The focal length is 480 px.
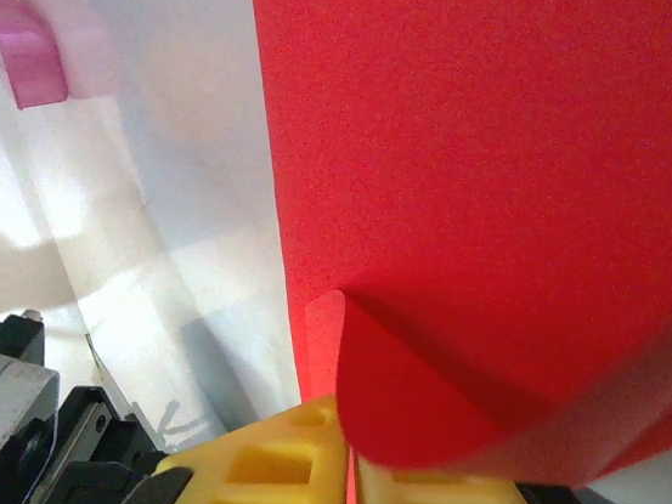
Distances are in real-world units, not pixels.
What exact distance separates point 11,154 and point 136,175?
50.8 cm

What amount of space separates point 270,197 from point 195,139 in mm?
37

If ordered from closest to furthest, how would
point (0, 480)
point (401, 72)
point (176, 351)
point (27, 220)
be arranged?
point (401, 72)
point (0, 480)
point (176, 351)
point (27, 220)

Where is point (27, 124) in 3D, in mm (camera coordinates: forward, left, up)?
(424, 273, 113)

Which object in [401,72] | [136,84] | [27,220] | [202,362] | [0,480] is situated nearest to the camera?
[401,72]

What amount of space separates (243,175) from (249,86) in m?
0.02

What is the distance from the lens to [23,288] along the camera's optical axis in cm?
61.3

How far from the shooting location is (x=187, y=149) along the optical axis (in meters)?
0.13

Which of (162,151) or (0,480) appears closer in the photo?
(0,480)

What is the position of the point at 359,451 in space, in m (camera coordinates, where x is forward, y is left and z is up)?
(0.067, -0.003, -0.028)

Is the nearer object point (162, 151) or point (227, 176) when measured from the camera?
point (227, 176)

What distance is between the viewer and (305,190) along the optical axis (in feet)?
0.29

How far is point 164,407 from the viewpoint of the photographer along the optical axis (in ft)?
1.07

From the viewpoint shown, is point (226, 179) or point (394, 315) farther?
point (226, 179)

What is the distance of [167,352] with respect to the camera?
0.25 m

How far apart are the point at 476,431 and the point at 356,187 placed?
41mm

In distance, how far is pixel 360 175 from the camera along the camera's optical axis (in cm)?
7.7

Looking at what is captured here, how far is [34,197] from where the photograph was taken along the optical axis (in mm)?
597

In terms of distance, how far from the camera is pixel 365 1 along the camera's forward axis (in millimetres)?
62

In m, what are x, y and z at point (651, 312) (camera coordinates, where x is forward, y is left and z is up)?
(0.048, -0.033, -0.006)

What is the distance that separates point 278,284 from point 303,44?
0.06m

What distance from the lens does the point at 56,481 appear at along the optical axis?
0.476 feet

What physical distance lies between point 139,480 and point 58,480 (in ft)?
0.08
